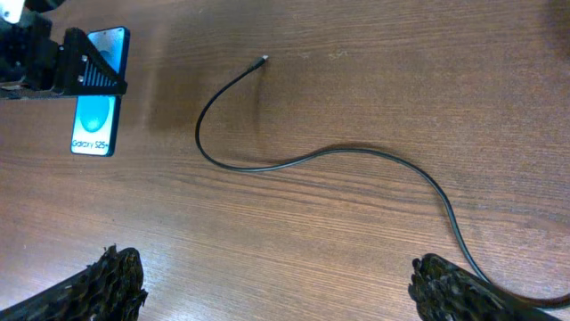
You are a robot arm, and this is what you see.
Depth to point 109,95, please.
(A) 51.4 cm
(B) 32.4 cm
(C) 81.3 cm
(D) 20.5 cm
B
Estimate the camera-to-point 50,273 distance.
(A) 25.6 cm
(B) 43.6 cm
B
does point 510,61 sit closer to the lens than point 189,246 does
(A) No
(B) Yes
B
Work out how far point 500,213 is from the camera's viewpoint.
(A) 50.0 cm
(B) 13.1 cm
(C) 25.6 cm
C
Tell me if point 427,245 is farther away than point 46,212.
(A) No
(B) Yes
A
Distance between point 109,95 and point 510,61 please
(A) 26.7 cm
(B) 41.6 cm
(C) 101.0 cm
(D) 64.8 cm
B
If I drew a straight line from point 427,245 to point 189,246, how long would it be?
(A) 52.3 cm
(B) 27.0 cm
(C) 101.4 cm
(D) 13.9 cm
B
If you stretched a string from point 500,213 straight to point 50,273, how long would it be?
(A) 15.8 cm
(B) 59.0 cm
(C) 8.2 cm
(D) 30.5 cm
B
